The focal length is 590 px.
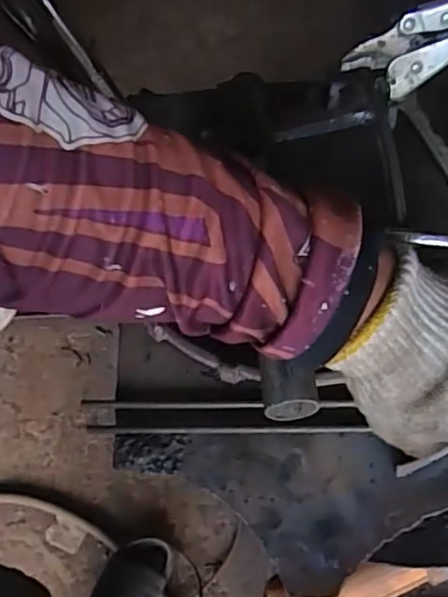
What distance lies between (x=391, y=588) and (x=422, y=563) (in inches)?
9.48

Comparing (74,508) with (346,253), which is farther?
(74,508)

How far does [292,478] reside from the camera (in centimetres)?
35.6

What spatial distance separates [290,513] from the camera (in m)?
0.348

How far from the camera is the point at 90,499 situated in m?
1.210

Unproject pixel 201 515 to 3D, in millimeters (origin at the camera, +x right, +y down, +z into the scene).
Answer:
(-39, 411, 1167)

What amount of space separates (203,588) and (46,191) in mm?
1046

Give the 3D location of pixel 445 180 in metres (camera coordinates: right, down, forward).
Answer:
(0.184, -0.098, 0.472)

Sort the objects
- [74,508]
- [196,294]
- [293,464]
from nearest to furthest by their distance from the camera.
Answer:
[196,294], [293,464], [74,508]

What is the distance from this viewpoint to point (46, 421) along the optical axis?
130.7 centimetres

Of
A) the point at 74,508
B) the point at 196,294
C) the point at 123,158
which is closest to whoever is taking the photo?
the point at 123,158

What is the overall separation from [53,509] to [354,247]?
1124 millimetres

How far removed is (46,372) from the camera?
137.5 centimetres

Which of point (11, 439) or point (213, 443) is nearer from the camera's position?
point (213, 443)

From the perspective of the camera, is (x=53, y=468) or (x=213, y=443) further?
(x=53, y=468)

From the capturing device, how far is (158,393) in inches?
15.42

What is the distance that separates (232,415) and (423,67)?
257 mm

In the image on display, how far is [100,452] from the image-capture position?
1252mm

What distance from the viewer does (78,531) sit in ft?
3.888

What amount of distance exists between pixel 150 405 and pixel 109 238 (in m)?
0.192

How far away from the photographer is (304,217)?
245 mm

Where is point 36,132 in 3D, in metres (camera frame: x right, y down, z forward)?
(-0.061, -0.055, 0.201)
